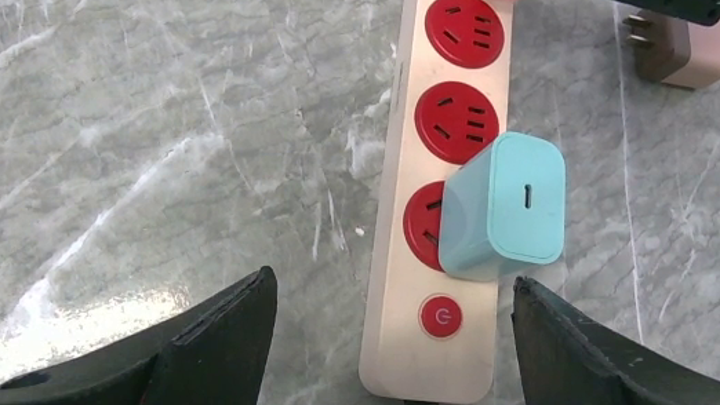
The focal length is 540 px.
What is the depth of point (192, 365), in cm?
9.6
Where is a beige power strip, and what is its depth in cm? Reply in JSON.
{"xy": [396, 343], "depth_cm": 19.1}
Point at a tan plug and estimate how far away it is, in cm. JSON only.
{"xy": [686, 51], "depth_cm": 27.8}
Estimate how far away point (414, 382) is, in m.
0.192
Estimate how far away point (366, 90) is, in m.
0.247
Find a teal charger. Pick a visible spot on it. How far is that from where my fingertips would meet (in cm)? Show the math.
Where the fingertips would meet: pixel (393, 286), depth: about 14.9 cm
Teal charger: pixel (506, 208), depth: about 16.6 cm
Forward = object depth - fingertip depth = 16.6 - 14.9 = 1.7 cm
Right of the fingertips: about 3.4 cm
Down from the fingertips: about -2.2 cm
Total distance = sqrt(forward^2 + right^2 + down^2) = sqrt(1.7^2 + 3.4^2 + (-2.2)^2) = 4.4 cm
